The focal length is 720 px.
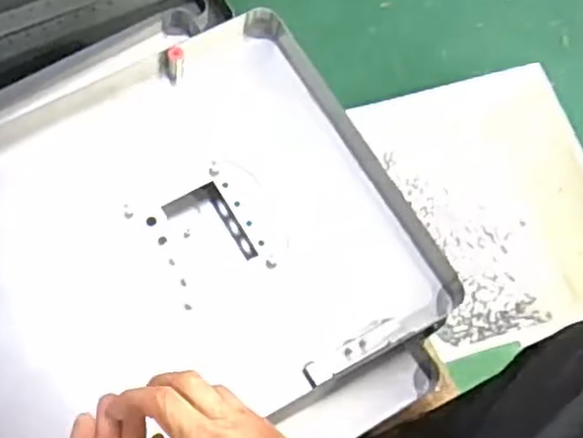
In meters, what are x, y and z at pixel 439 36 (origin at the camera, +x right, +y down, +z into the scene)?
(0.224, -0.279, 1.241)

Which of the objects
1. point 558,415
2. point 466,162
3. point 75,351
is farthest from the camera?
point 466,162

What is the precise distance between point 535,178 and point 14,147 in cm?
70.5

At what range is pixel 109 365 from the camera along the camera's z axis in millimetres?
622

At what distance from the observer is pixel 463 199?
1.067m

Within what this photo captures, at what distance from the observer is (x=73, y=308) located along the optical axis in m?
0.622

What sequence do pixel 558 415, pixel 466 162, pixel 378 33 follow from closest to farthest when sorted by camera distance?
1. pixel 558 415
2. pixel 466 162
3. pixel 378 33

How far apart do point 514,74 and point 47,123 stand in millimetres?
657

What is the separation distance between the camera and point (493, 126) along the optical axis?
106.2cm

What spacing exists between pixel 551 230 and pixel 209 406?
0.755 metres

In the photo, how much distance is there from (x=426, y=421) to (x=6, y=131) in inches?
20.72

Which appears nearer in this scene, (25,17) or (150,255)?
(150,255)

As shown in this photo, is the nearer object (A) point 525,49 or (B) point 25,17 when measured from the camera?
(B) point 25,17

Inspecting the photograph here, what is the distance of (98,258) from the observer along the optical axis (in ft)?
2.104

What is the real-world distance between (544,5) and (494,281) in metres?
0.493

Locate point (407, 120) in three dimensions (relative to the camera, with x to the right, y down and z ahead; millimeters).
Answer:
(156, -133, 1086)

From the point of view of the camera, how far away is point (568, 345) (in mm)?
555

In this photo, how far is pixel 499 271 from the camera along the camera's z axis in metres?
1.067

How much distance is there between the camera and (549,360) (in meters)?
0.554

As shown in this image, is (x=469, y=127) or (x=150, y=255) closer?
(x=150, y=255)

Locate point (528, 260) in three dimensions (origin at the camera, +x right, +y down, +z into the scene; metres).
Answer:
(0.322, 0.063, 1.066)

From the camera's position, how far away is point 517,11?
127.4 centimetres

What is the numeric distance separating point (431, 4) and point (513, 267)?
458 mm
